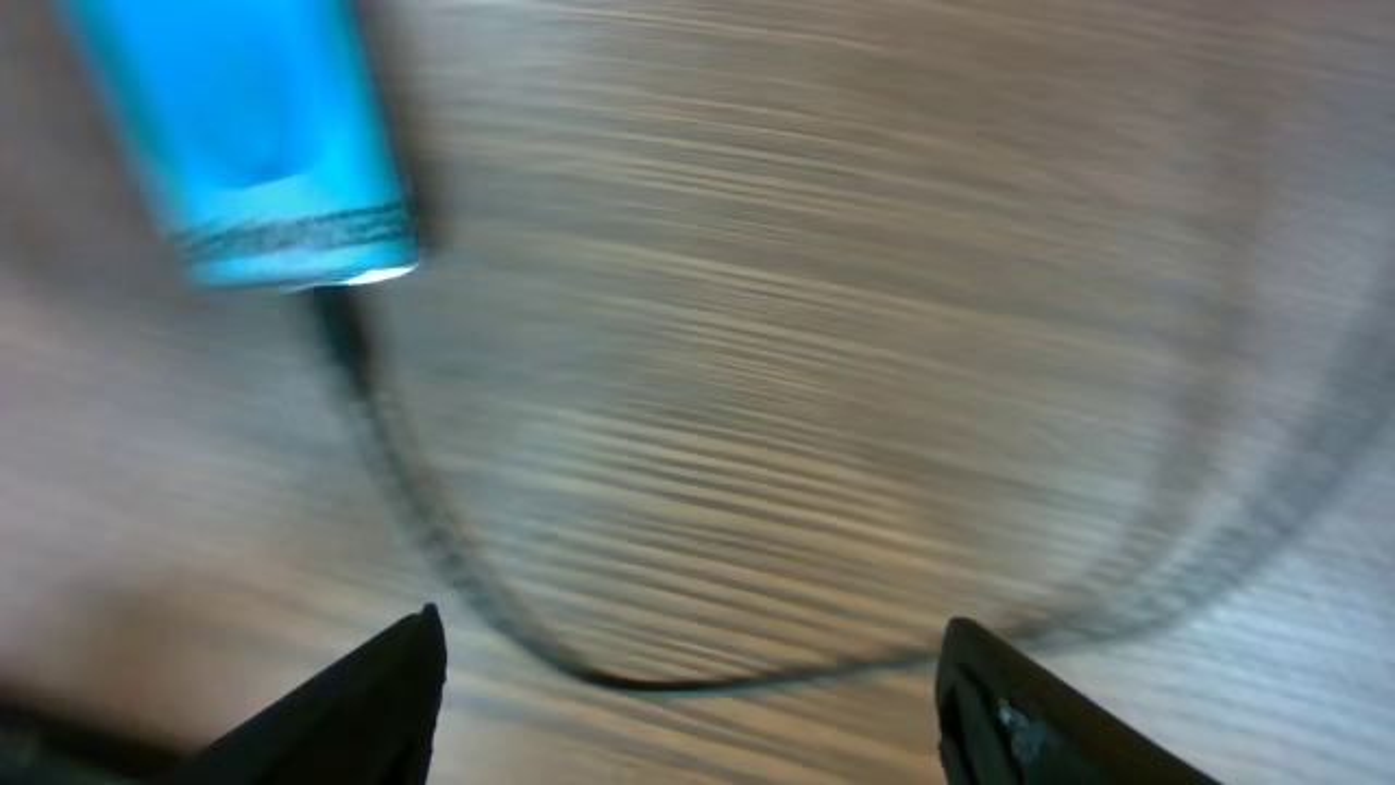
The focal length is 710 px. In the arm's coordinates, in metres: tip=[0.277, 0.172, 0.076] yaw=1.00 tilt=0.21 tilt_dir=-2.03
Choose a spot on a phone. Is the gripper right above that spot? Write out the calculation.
Phone: at (234, 83)
Going straight down, the gripper lands at: (766, 379)
Offset right in the image ≈ -0.127 m
Offset up in the image ≈ 0.066 m
Image right, in the arm's axes = (cos(yaw), sin(yaw)) = (cos(1.00), sin(1.00)) = (0.540, 0.841)
Image up, in the arm's axes = (-sin(yaw), cos(yaw)) = (-0.841, 0.540)
Move = offset right × image right + offset up × image up = -0.127 × (0.540, 0.841) + 0.066 × (-0.841, 0.540) = (-0.124, -0.071) m
Goal = tip + move = (0.277, 0.172) + (-0.124, -0.071) = (0.153, 0.101) m
Distance to move = √((-0.124)² + (-0.071)²) = 0.143 m
Lined up (within 0.02 m)? 0.143 ≥ 0.02, so no
